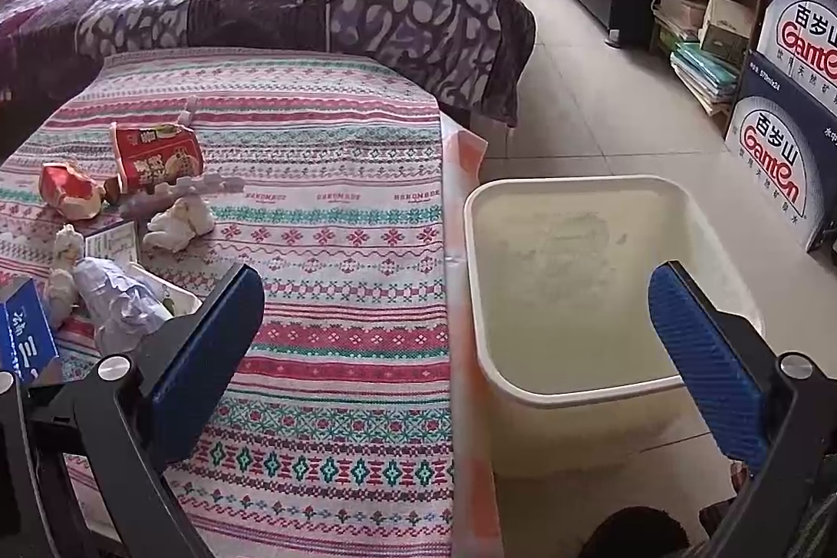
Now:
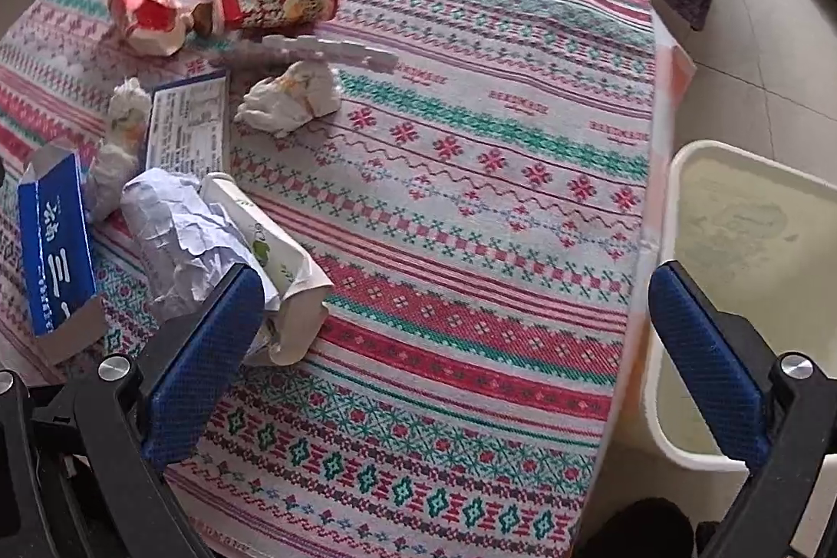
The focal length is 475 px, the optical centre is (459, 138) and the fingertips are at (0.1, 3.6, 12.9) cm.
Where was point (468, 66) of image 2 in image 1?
[300, 184]
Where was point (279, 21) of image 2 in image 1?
[164, 176]
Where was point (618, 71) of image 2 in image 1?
[412, 159]
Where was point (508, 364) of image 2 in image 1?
[358, 357]
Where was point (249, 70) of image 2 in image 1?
[149, 216]
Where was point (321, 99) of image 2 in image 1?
[199, 219]
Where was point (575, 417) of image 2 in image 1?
[421, 383]
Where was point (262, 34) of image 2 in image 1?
[154, 185]
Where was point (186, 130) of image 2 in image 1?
[110, 256]
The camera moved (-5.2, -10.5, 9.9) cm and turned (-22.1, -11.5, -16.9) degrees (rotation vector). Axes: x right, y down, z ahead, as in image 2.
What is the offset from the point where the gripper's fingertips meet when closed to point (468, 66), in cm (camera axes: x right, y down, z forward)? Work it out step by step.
Same point in image 1: (300, 184)
Lens distortion: small
With the camera's turn undone = (300, 184) rotated by (22.1, 11.5, 16.9) degrees = (416, -35)
Shift in y = -35 - 66 = -101 px
Pixels from centre = -35 - 138 = -173 px
Depth = (focal length * move down - pixels from centre * move ahead) / shift = (475 * (-10.5) - (-173) * 9.9) / (-101) = (-4987.5 - (-1712.7)) / (-101) = -3274.8 / (-101) = 32.4 cm
Right of the camera = (x - centre x) * depth / focal length = (468 - 459) * 32.4 / 475 = 0.6 cm
Down from the camera = (y - centre y) * depth / focal length = (66 - 138) * 32.4 / 475 = -4.9 cm
From the fingertips = (right, down, depth) - fingertips = (0.6, -4.9, 32.4) - (0.1, 3.6, 12.9) = (0.5, -8.5, 19.5) cm
If I closed now, would that point be between the fingertips? no
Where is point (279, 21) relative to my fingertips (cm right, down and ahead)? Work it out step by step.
Same point in image 1: (164, 176)
Lens distortion: noticeable, but triangulation still works here
With the camera's turn undone = (164, 176) rotated by (22.1, 11.5, 16.9) degrees = (294, -79)
Shift in y = -79 - 21 = -100 px
Pixels from centre = -79 - 138 = -217 px
Depth = (focal length * move down - pixels from centre * move ahead) / shift = (475 * (-10.5) - (-217) * 9.9) / (-100) = (-4987.5 - (-2148.3)) / (-100) = -2839.2 / (-100) = 28.4 cm
Right of the camera ≈ -11.6 cm
Down from the camera ≈ -7.5 cm
From the fingertips = (right, down, depth) - fingertips = (-11.6, -7.5, 28.4) - (0.1, 3.6, 12.9) = (-11.7, -11.1, 15.5) cm
If I closed now, would that point be between the fingertips? no
